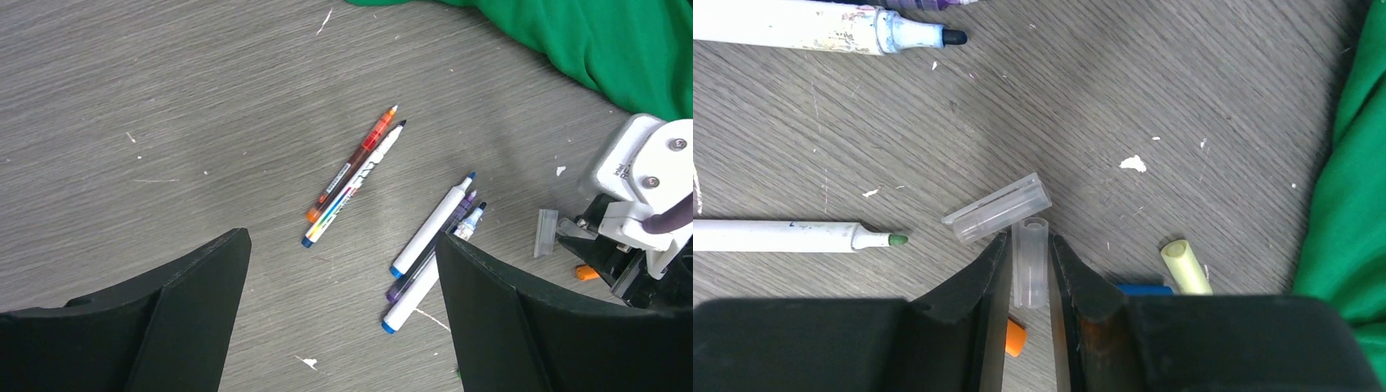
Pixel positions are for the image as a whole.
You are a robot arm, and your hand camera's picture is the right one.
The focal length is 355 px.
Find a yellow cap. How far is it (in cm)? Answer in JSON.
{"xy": [1185, 266], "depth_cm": 14.7}
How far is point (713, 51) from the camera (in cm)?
12.1
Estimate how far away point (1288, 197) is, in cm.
14.5
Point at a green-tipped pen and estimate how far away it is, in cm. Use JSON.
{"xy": [791, 235], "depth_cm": 14.3}
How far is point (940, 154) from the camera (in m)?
0.14
